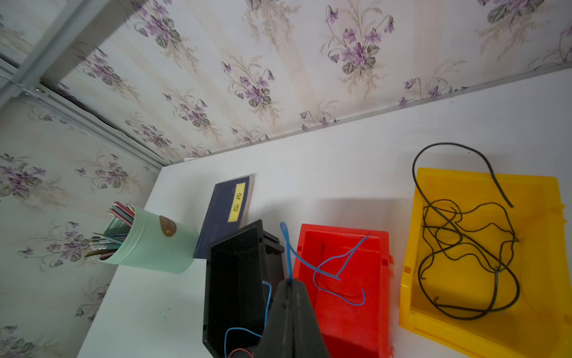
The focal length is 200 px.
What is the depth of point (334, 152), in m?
0.43
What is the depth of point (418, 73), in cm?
38.2
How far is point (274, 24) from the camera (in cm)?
35.6
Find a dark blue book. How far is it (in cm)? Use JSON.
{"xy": [225, 219], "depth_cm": 47.8}
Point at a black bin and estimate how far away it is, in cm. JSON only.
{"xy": [243, 260], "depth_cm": 41.0}
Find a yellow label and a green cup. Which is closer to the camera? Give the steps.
Yellow label: at (239, 191), depth ≈ 49.5 cm
Green cup: at (159, 244), depth ≈ 41.2 cm
Depths: 41.2 < 49.5
Closer: green cup
